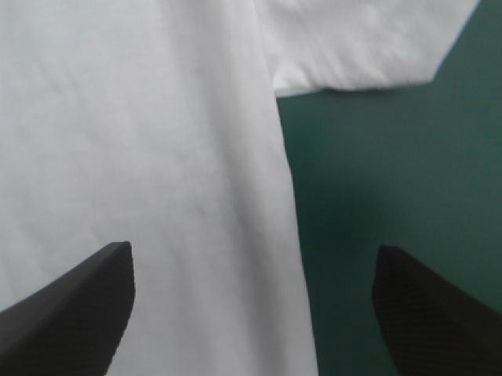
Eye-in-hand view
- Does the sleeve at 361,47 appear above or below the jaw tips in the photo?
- In the photo, the sleeve at 361,47 is above the jaw tips.
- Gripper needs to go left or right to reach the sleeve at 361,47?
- My answer: right.
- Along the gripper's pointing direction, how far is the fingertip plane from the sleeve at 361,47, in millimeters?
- Roughly 65 mm.
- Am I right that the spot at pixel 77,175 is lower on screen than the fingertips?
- No.
